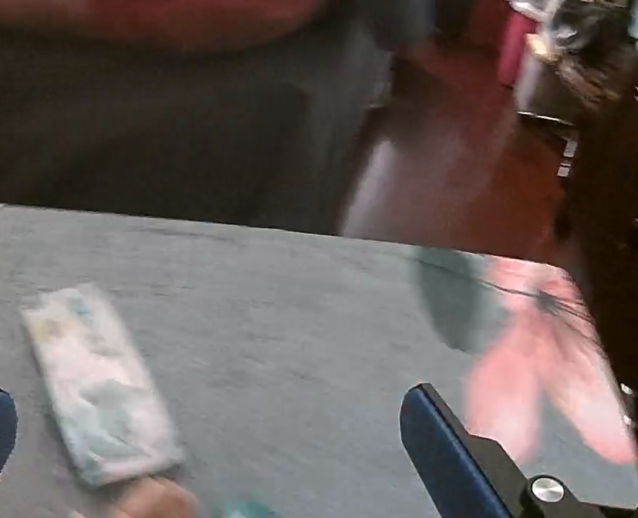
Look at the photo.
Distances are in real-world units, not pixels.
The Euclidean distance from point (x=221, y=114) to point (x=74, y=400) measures thirteen inches.
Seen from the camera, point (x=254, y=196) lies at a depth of nineteen inches.
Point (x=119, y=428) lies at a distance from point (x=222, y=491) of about two inches.
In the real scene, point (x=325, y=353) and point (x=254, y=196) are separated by eleven inches, point to point.
